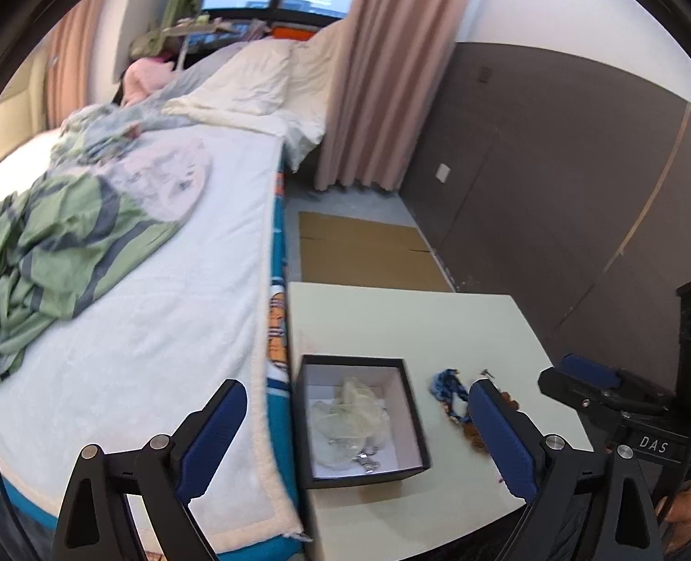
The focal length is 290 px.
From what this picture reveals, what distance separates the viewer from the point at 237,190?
0.572 m

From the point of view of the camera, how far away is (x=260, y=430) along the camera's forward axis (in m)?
0.238

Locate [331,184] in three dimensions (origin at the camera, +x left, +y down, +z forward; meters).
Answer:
(0.092, -0.631, 1.803)

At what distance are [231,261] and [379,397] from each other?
283 millimetres

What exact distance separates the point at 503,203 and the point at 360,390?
1.035 m

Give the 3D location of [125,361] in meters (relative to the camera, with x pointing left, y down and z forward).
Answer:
(0.248, 0.084, 0.240)

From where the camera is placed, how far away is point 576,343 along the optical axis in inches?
24.65

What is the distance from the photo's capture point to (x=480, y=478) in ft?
0.785

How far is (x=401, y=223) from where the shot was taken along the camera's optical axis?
1621 mm

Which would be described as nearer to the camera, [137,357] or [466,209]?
[137,357]

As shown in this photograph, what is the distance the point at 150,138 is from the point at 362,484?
1.150 meters

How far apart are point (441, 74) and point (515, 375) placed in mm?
1736

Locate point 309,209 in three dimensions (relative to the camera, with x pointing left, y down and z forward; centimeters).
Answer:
(19.4, -38.1, 148.3)

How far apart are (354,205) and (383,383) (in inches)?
57.62

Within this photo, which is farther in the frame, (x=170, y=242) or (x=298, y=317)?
(x=170, y=242)

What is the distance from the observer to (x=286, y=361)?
12.70 inches

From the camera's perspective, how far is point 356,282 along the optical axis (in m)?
1.148

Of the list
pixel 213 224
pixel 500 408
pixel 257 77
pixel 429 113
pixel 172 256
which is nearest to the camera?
pixel 500 408

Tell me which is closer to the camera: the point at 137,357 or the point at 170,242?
the point at 137,357

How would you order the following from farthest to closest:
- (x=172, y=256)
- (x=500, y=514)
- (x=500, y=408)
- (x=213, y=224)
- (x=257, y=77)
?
1. (x=257, y=77)
2. (x=213, y=224)
3. (x=172, y=256)
4. (x=500, y=514)
5. (x=500, y=408)

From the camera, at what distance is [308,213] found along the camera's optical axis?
4.755 ft

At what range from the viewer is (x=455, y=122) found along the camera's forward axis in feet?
4.214

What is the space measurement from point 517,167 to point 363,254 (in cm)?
77.5
